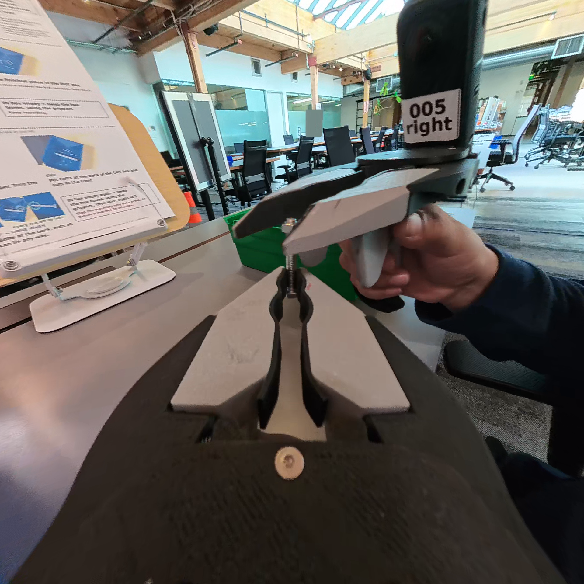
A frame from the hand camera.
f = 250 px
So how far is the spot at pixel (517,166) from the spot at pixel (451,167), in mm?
6871 millimetres
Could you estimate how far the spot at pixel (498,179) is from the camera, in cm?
366.3 centimetres
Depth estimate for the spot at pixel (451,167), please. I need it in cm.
13.3 centimetres
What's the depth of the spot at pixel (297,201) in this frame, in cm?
14.4 centimetres
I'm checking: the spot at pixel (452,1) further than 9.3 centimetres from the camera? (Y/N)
Y
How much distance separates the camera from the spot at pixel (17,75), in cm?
35.3 centimetres
